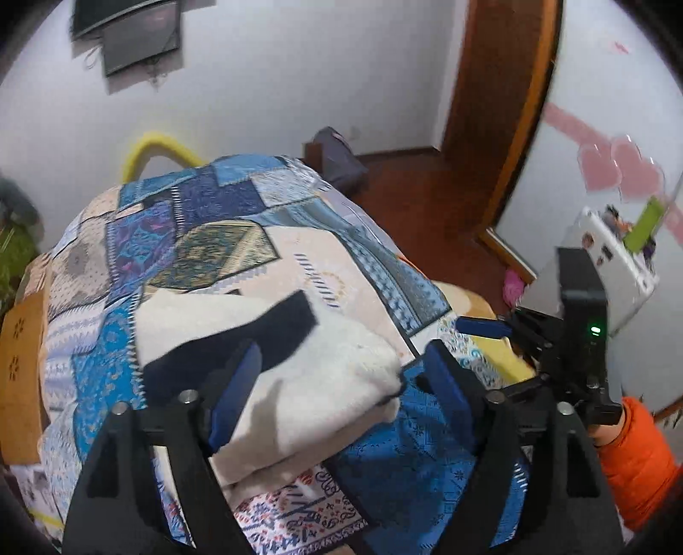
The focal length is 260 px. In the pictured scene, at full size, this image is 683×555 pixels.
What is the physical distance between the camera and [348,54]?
117.3 cm

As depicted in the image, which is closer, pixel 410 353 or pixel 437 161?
pixel 410 353

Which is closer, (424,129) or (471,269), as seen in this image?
(471,269)

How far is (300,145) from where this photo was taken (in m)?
1.524

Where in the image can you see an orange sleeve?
(640, 461)

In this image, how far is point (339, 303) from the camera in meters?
0.340

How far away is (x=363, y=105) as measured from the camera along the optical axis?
4.970 ft

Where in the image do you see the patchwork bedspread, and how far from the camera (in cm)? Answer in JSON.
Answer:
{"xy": [214, 239], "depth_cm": 40.4}

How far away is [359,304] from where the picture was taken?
0.349 meters

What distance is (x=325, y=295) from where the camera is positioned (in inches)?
13.55

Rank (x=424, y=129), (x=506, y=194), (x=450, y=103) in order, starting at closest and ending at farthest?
(x=506, y=194), (x=450, y=103), (x=424, y=129)

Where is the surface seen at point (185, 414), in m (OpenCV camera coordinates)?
(-0.050, 0.044, 0.064)

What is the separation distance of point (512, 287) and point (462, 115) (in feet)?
4.834

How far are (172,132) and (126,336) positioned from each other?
1245mm

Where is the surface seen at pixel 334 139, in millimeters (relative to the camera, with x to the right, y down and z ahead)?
(-50, -823, 1440)

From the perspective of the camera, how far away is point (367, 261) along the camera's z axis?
386 mm

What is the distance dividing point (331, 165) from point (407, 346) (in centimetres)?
127.4

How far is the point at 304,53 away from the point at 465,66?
1.277m

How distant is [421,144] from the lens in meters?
2.063
